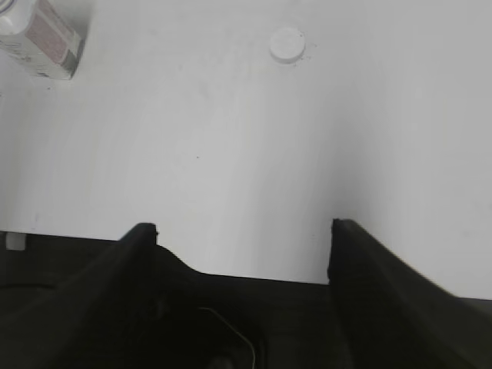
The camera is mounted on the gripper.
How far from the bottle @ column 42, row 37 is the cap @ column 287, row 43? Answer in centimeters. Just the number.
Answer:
25.0
